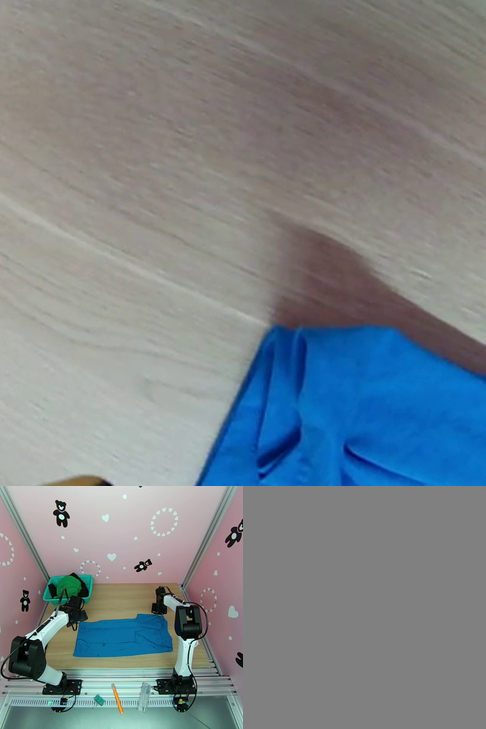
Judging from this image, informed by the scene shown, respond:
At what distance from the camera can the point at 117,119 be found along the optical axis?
0.635 feet

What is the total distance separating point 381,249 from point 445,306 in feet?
0.106

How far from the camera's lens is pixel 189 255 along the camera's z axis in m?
0.192

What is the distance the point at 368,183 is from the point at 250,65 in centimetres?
6.2

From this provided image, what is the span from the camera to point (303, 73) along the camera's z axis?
0.620ft

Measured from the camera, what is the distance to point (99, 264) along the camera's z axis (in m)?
0.194

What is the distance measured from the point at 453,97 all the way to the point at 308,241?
0.079 m

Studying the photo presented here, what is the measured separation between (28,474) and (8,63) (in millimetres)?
172

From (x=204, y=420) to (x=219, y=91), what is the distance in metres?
0.122

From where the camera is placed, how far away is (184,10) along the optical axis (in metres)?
0.192

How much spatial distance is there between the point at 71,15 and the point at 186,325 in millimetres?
133

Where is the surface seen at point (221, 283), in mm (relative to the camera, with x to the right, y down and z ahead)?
(-8, 14, 191)

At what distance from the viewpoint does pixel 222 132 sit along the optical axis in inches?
7.52

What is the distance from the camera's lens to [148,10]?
19.3 cm

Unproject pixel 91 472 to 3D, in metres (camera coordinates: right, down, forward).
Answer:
(-0.064, 0.092, 0.195)

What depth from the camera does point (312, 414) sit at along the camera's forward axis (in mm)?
176

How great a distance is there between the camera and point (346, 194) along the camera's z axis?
7.41 inches

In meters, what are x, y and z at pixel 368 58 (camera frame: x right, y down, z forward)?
(0.046, -0.070, 0.188)
